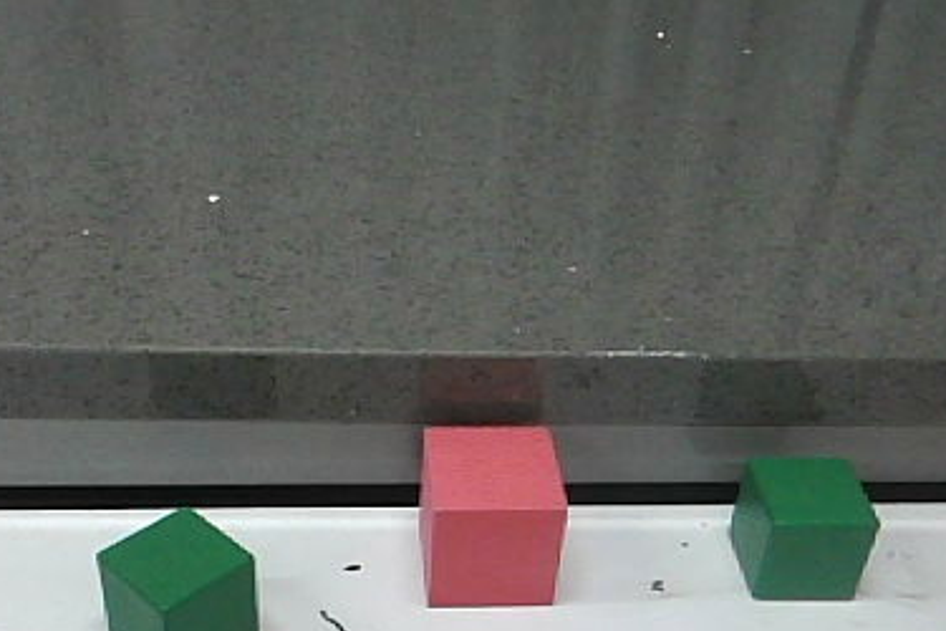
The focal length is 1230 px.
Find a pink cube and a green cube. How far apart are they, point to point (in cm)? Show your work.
Pink cube: pixel (493, 480), depth: about 55.2 cm
Green cube: pixel (177, 581), depth: about 51.0 cm
Gap in the image plane: about 13.9 cm
Depth gap = 55.2 - 51.0 = 4.2 cm
Distance = sqrt(gap in the image plane^2 + depth gap^2) = sqrt(13.9^2 + 4.2^2) = 14.5 cm
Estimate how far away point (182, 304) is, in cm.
59.3
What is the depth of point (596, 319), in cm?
59.8
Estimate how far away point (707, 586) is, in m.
0.59
